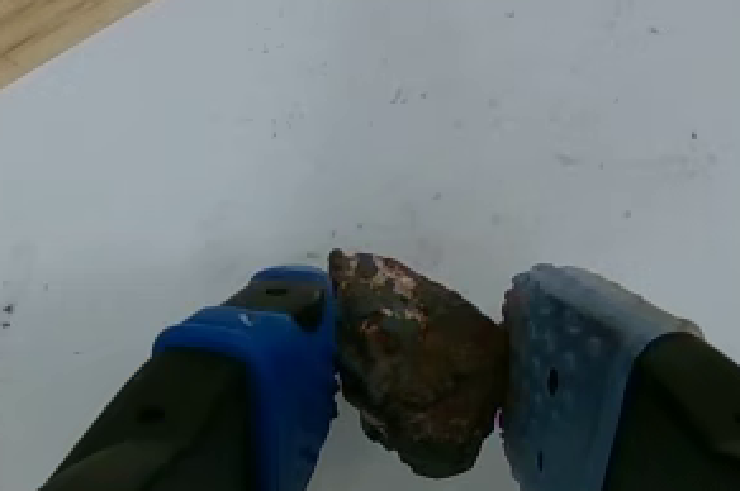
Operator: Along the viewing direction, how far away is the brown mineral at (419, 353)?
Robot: about 0.131 m
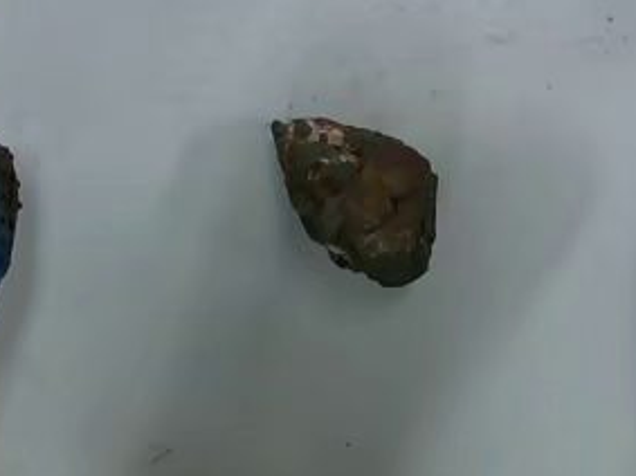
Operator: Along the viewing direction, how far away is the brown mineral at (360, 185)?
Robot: about 0.108 m
